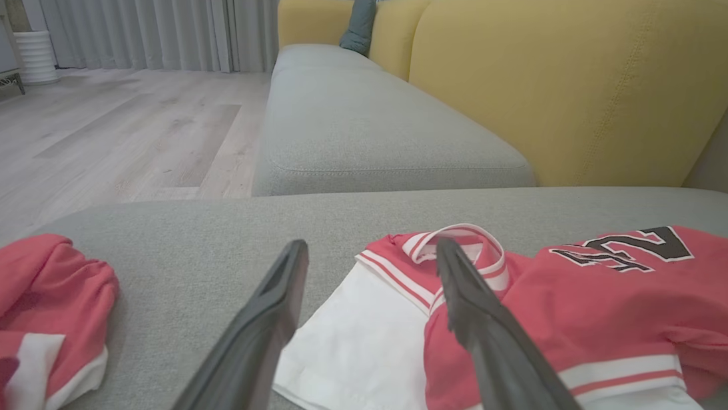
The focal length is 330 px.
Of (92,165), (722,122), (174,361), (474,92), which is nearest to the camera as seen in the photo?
(174,361)

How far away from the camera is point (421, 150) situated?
2.056ft

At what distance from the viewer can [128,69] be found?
3.154m

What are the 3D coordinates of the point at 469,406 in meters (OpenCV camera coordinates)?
(0.051, 0.097, 0.150)

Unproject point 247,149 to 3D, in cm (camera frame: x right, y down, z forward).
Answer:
(-54.1, -25.6, 153.0)

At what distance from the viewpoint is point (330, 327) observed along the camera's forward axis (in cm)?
21.6

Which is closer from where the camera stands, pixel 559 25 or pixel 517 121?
pixel 559 25

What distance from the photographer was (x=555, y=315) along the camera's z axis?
0.177 m

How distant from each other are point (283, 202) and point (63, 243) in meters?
0.203

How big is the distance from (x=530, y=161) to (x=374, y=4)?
185.1cm

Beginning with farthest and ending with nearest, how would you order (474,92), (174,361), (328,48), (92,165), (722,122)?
(328,48) → (92,165) → (474,92) → (722,122) → (174,361)

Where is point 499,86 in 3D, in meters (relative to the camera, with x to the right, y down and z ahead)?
(0.353, -0.310, 0.853)

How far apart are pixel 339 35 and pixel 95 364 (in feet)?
8.973

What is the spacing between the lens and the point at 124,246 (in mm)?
294

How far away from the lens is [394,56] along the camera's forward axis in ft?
5.557

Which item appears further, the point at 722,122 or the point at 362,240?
the point at 722,122

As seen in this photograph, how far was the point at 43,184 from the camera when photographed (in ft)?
3.693

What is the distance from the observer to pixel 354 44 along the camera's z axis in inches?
87.99

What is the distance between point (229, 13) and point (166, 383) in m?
3.718

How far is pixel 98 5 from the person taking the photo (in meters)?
2.907

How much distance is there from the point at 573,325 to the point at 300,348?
6.29 inches

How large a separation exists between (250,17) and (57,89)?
172.0 centimetres

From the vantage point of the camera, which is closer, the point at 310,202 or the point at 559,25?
the point at 310,202
